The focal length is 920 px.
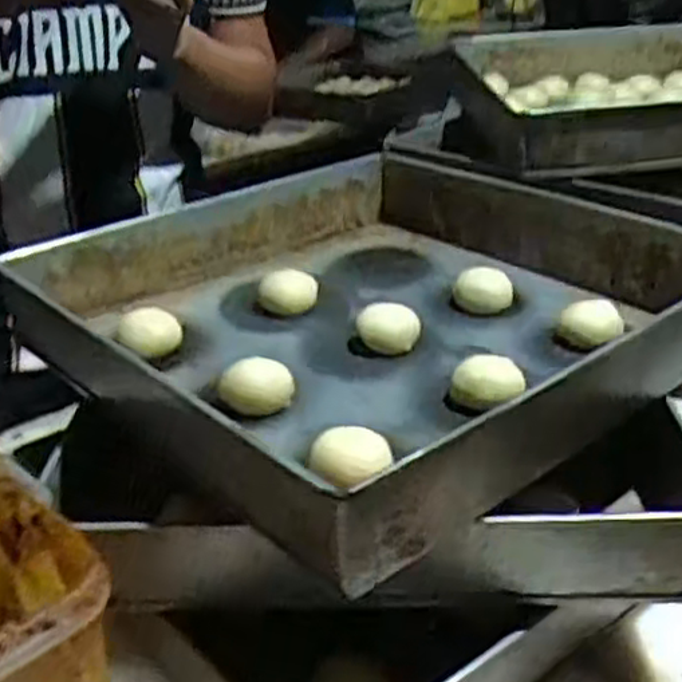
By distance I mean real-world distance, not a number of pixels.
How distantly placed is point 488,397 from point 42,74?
2.220 ft

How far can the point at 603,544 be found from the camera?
53.3 cm

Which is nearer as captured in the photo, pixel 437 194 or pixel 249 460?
pixel 249 460

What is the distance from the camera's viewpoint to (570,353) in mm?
694

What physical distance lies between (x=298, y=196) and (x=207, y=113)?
26.3 cm

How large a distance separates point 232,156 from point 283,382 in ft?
5.214

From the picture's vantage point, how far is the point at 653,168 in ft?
3.046

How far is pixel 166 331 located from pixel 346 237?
0.837ft

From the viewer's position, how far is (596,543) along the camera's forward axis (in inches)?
20.97

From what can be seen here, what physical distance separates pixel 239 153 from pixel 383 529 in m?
1.776

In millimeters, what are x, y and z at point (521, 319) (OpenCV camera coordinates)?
(149, -18, 751)

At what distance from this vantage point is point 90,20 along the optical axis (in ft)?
3.226

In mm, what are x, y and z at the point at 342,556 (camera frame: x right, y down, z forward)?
(1, 104, 445)

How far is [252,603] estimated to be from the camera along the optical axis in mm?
562

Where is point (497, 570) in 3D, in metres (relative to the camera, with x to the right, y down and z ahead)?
(0.094, 0.137, 0.546)

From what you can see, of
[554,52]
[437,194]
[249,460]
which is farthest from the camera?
[554,52]

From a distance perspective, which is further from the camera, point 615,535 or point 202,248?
point 202,248

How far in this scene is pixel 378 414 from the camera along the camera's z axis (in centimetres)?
63.4

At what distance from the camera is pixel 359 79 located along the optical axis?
8.585 ft

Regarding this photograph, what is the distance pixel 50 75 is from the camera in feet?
3.354

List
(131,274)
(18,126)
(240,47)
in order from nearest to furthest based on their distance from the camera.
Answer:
(131,274)
(18,126)
(240,47)

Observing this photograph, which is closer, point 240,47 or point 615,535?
point 615,535

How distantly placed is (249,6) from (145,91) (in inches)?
8.23
